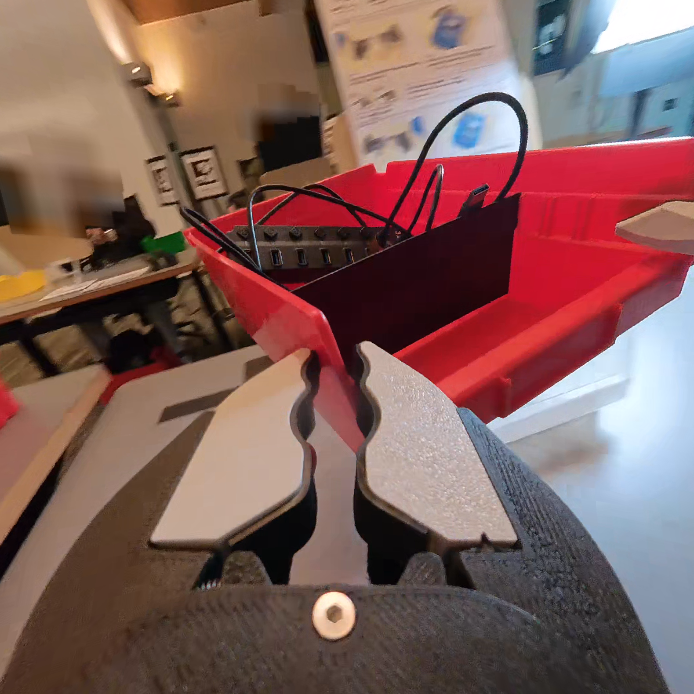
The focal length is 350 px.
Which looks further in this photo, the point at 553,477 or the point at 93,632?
the point at 553,477

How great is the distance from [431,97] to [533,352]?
0.616 metres

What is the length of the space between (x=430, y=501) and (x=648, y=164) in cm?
23.3

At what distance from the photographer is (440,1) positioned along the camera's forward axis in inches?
24.26

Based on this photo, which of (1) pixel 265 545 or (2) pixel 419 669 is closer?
(2) pixel 419 669

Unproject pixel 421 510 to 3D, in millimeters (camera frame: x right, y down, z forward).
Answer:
(14, 32, 67)

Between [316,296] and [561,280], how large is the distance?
17.2 cm

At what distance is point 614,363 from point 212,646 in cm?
57.2

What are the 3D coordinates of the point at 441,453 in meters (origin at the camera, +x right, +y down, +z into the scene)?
(0.022, 0.025, 0.081)

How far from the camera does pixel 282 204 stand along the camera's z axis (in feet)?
1.059

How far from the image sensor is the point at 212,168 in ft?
8.329

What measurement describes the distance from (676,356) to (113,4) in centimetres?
617.3

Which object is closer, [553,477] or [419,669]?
[419,669]

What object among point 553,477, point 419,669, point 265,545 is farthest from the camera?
point 553,477

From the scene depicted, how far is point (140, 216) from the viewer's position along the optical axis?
228.9cm

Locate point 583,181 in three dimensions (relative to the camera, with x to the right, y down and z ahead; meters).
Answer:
(0.143, -0.098, 0.228)

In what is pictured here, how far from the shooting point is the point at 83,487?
467 millimetres

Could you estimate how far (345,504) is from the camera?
36.4 centimetres

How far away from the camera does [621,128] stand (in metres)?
4.668

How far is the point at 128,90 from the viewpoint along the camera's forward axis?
12.656 ft

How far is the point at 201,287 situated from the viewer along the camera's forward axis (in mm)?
2041

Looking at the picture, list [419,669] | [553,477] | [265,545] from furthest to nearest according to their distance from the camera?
[553,477], [265,545], [419,669]

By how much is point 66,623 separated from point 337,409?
11.4 cm
